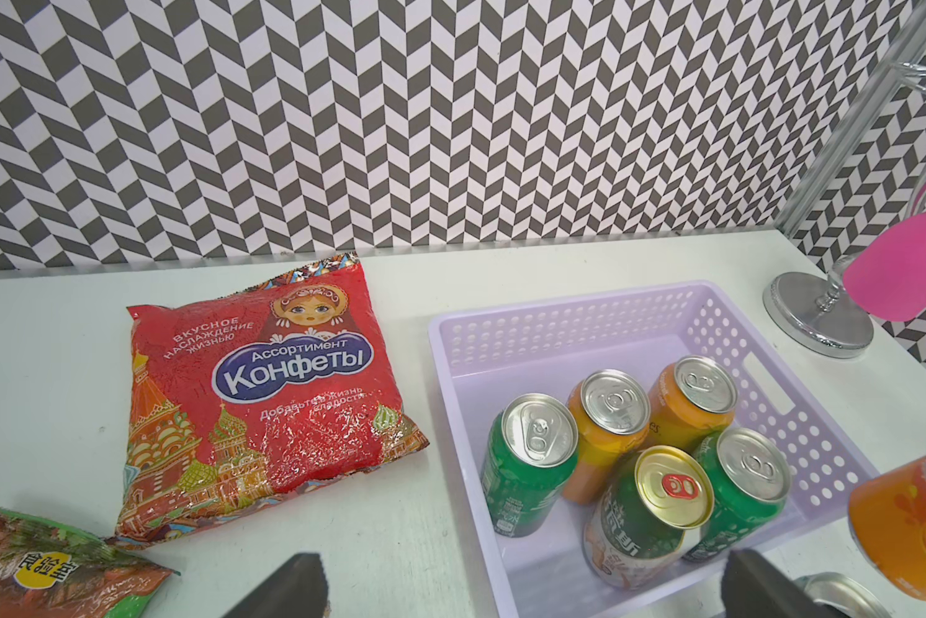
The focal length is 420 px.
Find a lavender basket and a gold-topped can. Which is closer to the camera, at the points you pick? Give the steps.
Lavender basket: at (507, 351), depth: about 45.9 cm
Gold-topped can: at (656, 504), depth: about 27.8 cm
Depths: 27.8 < 45.9
Closer to the camera: gold-topped can
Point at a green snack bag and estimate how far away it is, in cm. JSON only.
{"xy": [35, 599], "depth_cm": 24.9}
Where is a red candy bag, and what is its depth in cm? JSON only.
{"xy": [267, 400], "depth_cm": 34.0}
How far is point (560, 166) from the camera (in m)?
0.583
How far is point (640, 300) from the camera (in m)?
0.482
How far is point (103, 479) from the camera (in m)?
0.333
